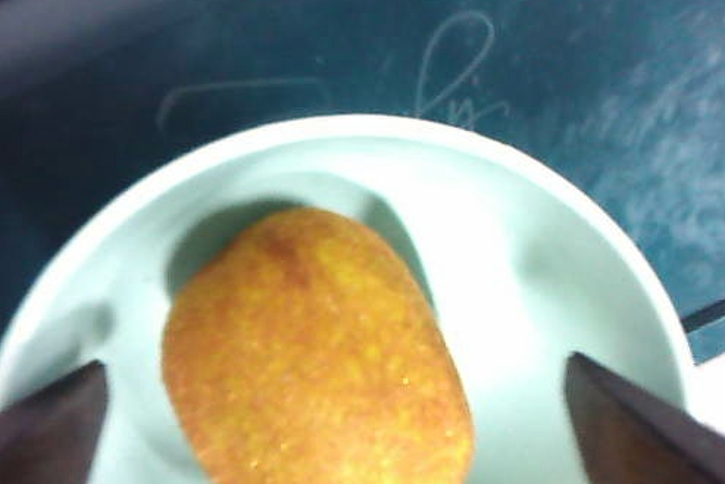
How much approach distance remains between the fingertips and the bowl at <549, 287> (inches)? 1.2 in
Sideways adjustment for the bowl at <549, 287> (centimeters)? Right 4.7 cm
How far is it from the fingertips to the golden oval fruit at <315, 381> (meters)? 0.006 m
